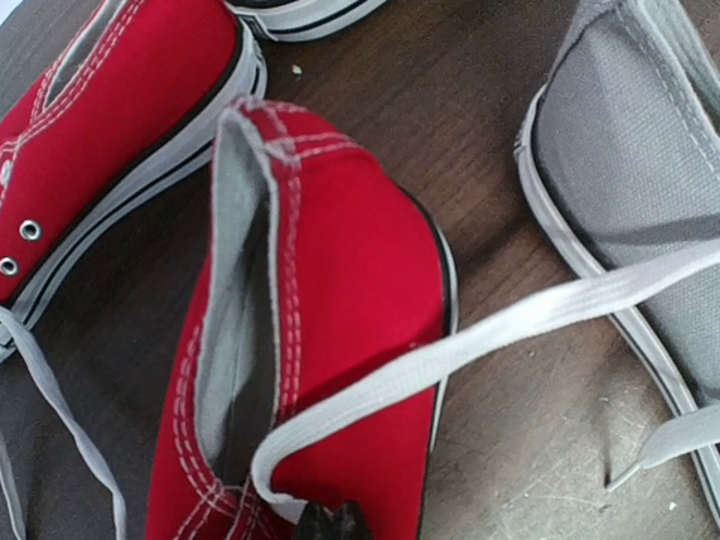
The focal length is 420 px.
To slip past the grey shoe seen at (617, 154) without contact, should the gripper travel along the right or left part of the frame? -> left
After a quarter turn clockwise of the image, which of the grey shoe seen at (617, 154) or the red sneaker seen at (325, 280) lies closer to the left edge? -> the red sneaker
